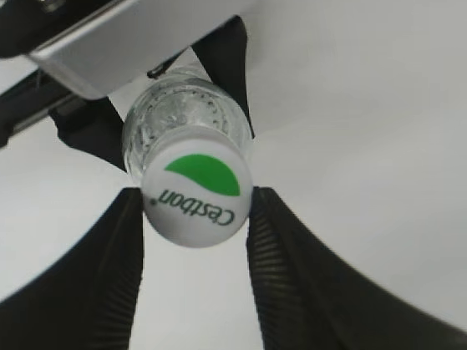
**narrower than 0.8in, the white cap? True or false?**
False.

